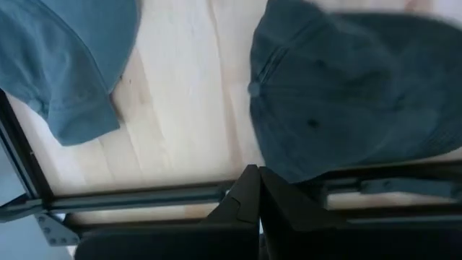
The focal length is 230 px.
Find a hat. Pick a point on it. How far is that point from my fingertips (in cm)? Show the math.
Where the fingertips would meet: pixel (254, 173), depth ≈ 11.0 cm
Hat: pixel (355, 87), depth ≈ 21.6 cm
Forward = object depth − fingertip depth = 21.6 − 11.0 = 10.6 cm
Right of the fingertips ≈ 10.4 cm
Down from the fingertips ≈ -6.0 cm
Total distance = √(forward² + right² + down²) = √(10.6² + 10.4² + (-6.0)²) = 16.0 cm
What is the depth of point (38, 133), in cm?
32.7
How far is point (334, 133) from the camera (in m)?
0.23
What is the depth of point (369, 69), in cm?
20.9
